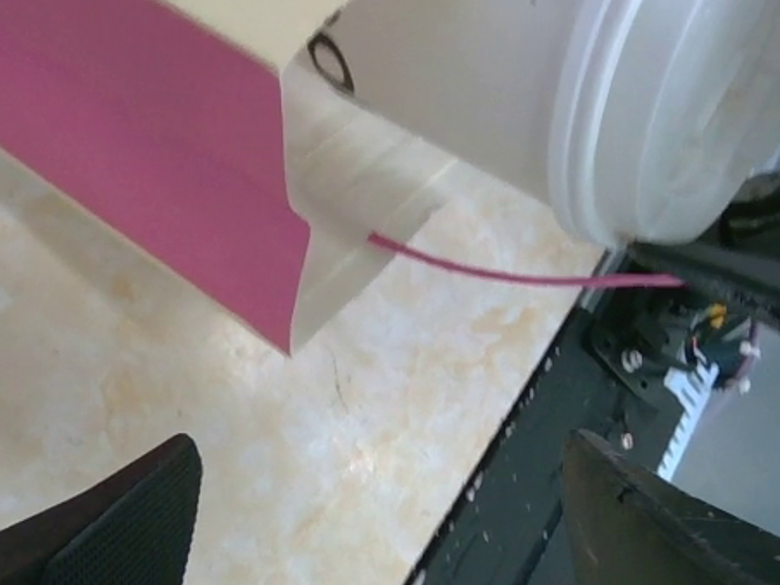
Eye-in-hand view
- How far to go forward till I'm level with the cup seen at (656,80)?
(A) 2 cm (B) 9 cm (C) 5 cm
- C
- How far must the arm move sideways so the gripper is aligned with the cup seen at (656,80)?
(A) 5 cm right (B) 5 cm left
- A
